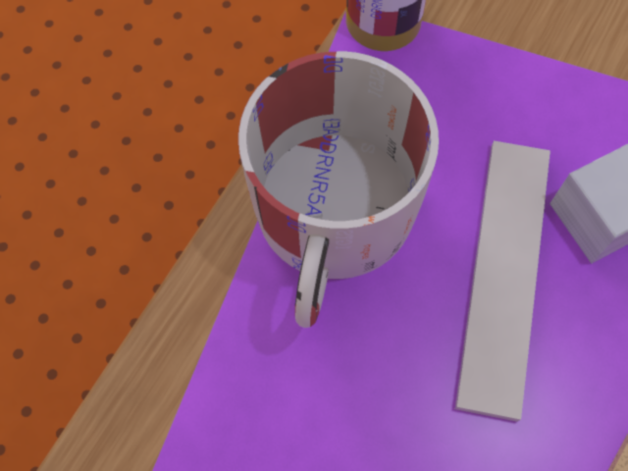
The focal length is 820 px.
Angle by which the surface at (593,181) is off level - 0°
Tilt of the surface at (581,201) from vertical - 0°
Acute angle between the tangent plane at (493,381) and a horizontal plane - 0°
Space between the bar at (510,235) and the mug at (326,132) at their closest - 1.4in
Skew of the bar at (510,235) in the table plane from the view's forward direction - 13°
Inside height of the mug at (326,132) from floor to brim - 2.9in
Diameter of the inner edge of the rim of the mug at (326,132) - 3.3in
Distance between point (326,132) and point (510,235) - 4.5in
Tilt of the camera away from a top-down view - 21°
